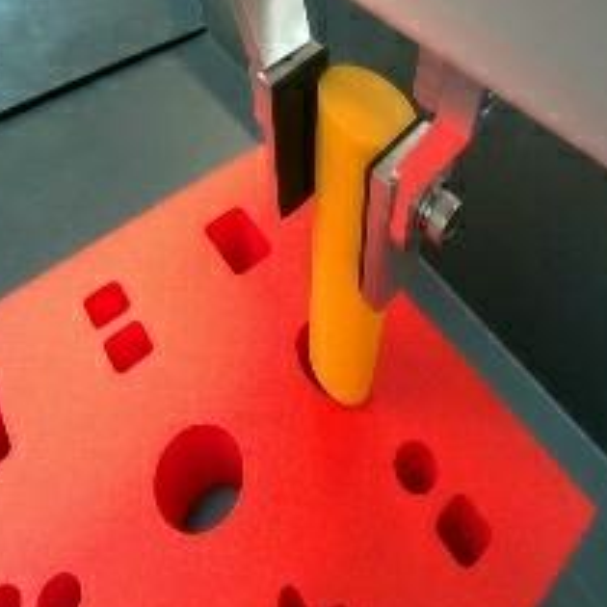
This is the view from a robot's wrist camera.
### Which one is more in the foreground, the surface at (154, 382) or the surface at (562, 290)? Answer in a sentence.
In the depth comparison of the surface at (154, 382) and the surface at (562, 290), the closer one is the surface at (154, 382).

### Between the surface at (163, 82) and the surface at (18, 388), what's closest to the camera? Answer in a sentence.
Weighing the surface at (163, 82) against the surface at (18, 388) for camera distance, the nearer is the surface at (18, 388).

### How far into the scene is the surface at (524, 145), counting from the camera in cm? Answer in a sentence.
By my estimate, the surface at (524, 145) is 23.7 centimetres from the camera.

